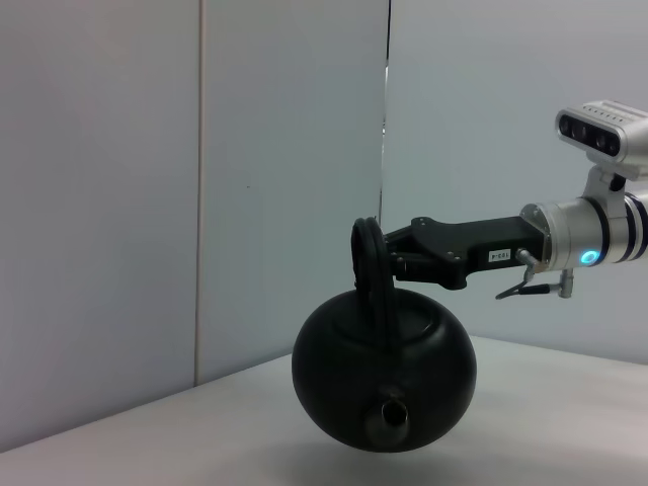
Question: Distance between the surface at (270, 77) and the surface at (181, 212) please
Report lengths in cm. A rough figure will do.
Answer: approx. 20 cm

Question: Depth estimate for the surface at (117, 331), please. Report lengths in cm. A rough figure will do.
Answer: approx. 56 cm

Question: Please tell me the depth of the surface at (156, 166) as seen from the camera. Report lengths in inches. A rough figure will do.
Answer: approx. 23 in

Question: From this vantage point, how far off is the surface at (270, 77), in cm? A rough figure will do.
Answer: approx. 71 cm

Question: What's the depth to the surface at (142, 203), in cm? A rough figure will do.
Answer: approx. 57 cm

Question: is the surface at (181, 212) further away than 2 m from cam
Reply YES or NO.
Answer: NO

